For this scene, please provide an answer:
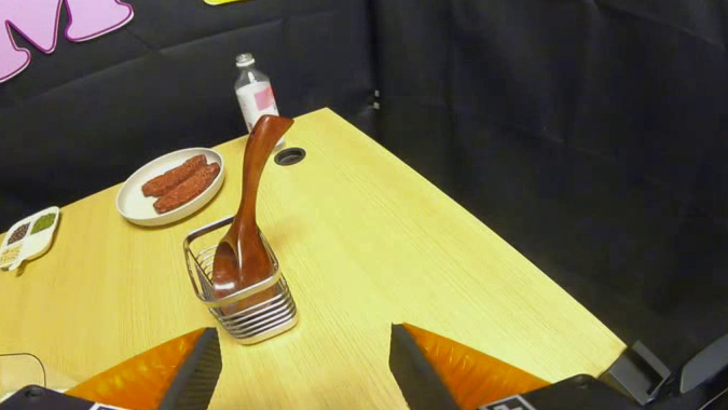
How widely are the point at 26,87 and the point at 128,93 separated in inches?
9.76

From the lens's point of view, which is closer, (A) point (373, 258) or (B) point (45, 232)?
(A) point (373, 258)

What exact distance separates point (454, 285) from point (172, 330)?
297mm

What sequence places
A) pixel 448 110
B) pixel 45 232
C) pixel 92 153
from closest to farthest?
pixel 45 232, pixel 92 153, pixel 448 110

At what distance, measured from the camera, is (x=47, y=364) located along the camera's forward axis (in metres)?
0.240

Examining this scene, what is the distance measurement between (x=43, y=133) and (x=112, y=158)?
184 mm

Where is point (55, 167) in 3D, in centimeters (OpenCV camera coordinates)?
(-67.1, -8.2, 53.2)

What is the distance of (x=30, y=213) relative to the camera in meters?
0.530

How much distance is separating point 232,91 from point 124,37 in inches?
11.53

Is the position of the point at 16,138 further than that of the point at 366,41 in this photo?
No

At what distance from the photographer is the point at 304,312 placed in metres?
0.321

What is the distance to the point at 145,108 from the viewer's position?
0.606 m

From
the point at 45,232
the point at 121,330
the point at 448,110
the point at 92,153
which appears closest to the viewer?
the point at 121,330

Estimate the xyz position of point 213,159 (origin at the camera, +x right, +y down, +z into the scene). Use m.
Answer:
(-0.262, -0.090, 0.559)

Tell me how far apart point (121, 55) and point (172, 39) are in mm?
117

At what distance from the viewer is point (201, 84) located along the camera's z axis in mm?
659

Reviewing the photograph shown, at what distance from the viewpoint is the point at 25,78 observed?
1.284 ft

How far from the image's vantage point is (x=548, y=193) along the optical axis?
72.2 cm

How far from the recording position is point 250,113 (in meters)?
0.527

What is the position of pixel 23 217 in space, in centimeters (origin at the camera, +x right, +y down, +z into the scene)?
(-79.6, 5.6, 51.9)

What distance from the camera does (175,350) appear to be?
0.363 ft

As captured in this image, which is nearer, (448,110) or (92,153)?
(92,153)

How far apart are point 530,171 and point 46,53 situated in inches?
42.90
